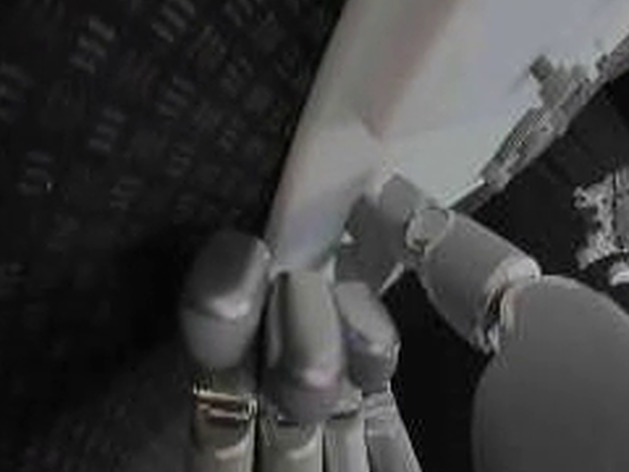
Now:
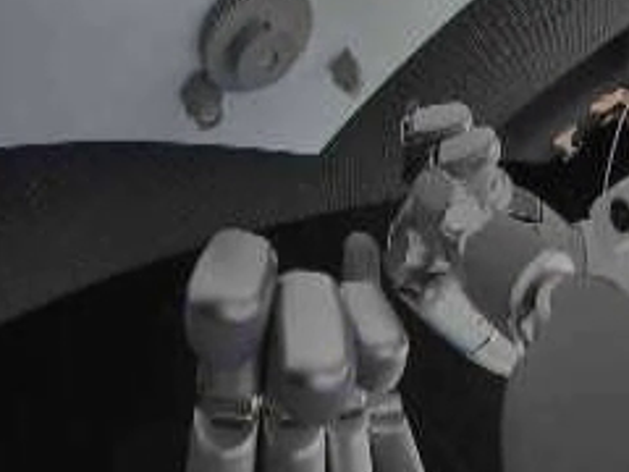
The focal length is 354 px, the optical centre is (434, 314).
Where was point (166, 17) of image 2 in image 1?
[489, 154]
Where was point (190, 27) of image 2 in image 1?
[495, 151]
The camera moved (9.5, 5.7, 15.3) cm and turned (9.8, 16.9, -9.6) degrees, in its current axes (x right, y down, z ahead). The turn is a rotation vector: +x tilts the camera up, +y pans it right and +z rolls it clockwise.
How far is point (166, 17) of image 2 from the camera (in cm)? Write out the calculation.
Same point in image 1: (489, 154)
Lens distortion: too large to triangulate
Estimated depth ≈ 10.8 cm
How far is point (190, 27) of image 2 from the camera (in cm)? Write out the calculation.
Same point in image 1: (495, 151)
Lens distortion: too large to triangulate
Estimated depth ≈ 12.1 cm
